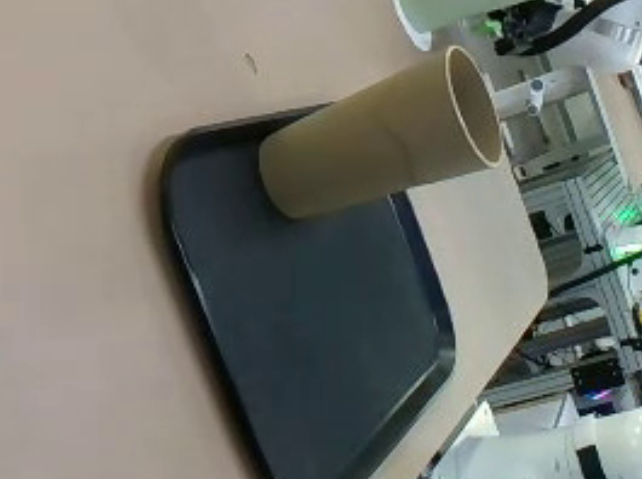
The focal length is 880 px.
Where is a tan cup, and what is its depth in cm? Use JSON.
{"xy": [422, 127], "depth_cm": 55.0}
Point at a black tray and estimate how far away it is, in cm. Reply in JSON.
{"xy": [325, 315], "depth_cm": 64.2}
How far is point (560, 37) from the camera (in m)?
1.080
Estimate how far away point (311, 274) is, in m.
0.639
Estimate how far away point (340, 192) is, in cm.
59.3
